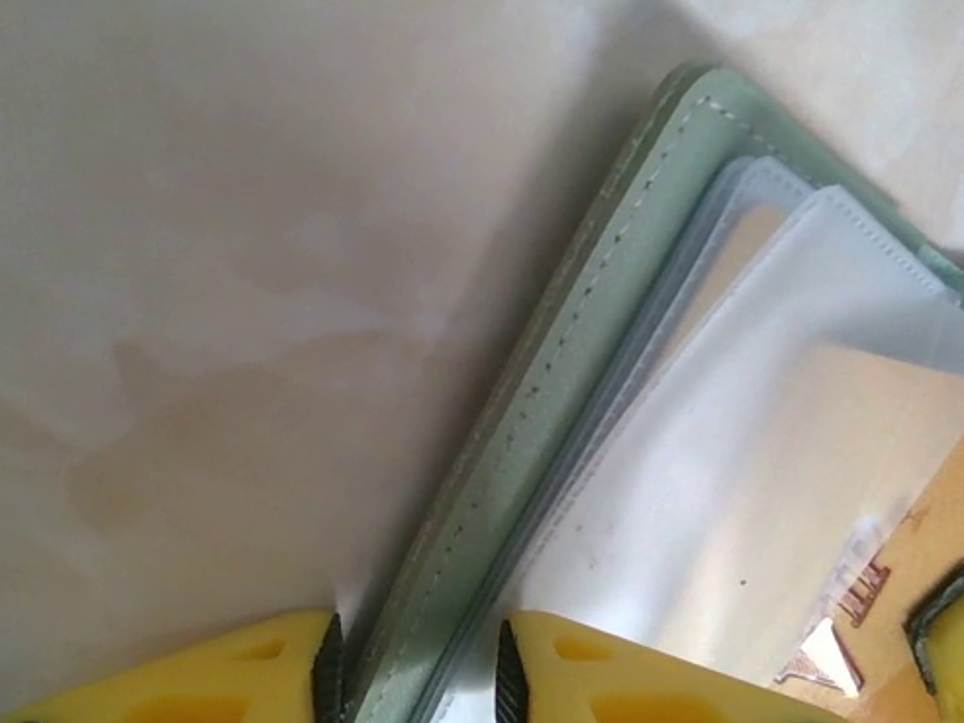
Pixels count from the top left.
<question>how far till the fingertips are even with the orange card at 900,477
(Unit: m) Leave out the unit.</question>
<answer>0.022</answer>
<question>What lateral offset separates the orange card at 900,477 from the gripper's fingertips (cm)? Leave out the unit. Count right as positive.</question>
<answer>6.8</answer>
